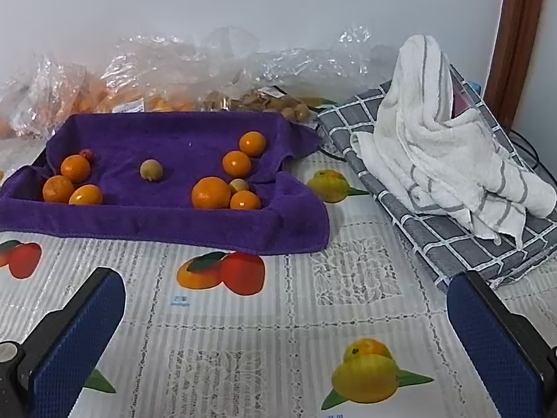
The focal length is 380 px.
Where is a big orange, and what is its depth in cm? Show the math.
Position in the image: (211, 195)
Edges: (191, 192), (230, 192)
Apparent span = 230 - 191 = 39 px
Real span ≈ 4.2 cm
Distance = focal length · real span / apparent span = 380 · 4.2 / 39 = 40.9 cm
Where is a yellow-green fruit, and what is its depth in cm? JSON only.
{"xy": [366, 379], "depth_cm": 25.6}
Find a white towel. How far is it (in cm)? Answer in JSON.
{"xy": [441, 164], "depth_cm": 37.4}
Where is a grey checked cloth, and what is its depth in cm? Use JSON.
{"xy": [445, 245], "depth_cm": 33.9}
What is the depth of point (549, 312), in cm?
28.8
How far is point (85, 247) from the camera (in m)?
0.361
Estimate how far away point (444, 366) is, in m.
0.259
